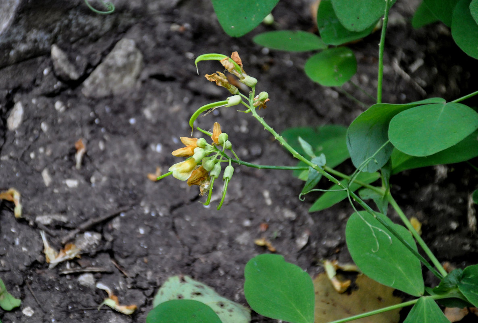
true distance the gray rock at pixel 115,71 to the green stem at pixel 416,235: 22.3 cm
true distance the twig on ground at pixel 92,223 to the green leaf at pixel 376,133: 18.4 cm
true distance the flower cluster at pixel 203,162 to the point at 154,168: 10.7 cm
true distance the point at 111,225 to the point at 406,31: 25.1 cm
